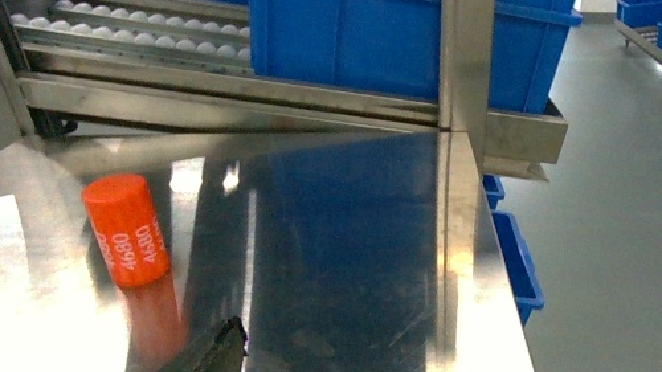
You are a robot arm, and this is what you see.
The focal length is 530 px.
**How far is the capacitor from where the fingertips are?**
0.384 metres.

